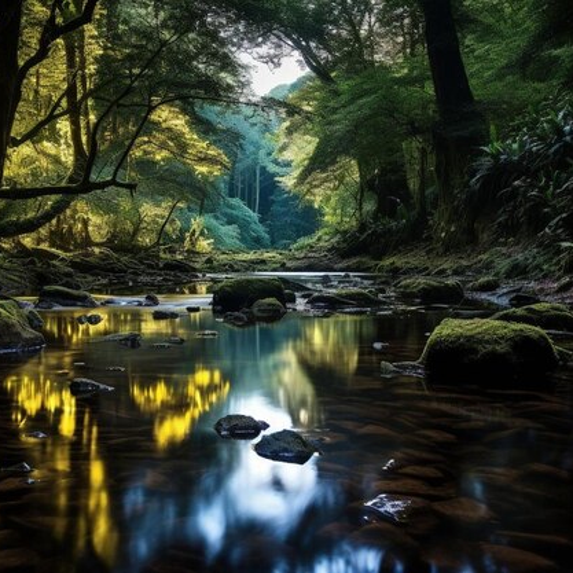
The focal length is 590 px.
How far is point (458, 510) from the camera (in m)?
1.833
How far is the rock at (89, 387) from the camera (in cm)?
348.5
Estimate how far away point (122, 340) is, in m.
5.496
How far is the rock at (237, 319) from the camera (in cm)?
744.7
